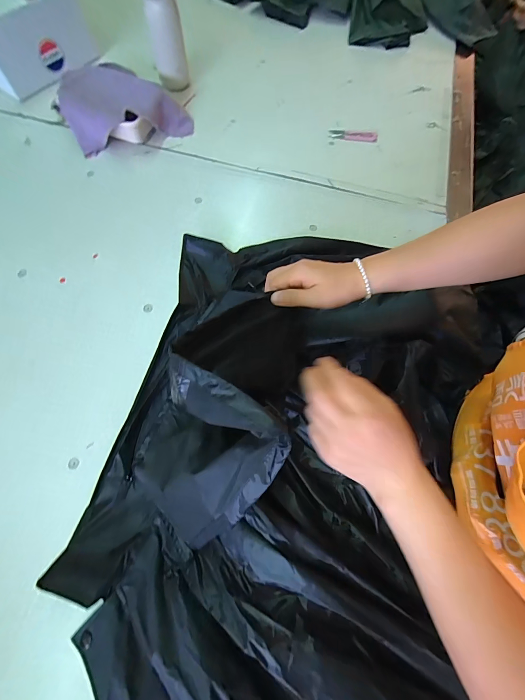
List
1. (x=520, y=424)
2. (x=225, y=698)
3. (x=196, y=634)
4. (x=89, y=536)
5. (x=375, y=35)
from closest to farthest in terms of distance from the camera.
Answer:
(x=520, y=424) → (x=225, y=698) → (x=196, y=634) → (x=89, y=536) → (x=375, y=35)

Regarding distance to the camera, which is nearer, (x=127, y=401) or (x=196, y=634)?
(x=196, y=634)

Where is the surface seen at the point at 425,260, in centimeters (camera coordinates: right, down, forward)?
(17.8, -9.8, 33.2)

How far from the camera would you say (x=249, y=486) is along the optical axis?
26.9cm

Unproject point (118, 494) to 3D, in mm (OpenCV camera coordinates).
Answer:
(-182, 182, 382)

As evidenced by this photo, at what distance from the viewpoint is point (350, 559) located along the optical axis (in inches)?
13.59

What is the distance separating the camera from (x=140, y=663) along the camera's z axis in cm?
32.1

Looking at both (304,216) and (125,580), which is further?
(304,216)

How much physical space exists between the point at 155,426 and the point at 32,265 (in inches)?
14.02

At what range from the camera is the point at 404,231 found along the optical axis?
1.819 ft

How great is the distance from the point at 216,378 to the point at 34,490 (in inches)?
13.55

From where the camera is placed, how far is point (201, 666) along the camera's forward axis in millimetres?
300

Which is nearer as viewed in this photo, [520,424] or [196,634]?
[520,424]

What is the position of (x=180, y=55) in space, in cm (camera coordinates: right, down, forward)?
(-17.0, -61.2, 63.1)

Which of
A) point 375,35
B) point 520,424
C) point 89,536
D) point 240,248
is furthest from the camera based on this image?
point 375,35

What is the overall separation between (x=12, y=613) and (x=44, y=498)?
0.382 feet

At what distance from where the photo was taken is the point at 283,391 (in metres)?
0.379

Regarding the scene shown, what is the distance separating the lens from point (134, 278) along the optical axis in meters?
0.508

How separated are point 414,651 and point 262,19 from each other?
3.976 feet

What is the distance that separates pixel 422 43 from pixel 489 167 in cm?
61.8

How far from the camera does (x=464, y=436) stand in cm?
37.4

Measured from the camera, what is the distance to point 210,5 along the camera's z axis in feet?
2.713

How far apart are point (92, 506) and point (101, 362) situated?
7.57 inches
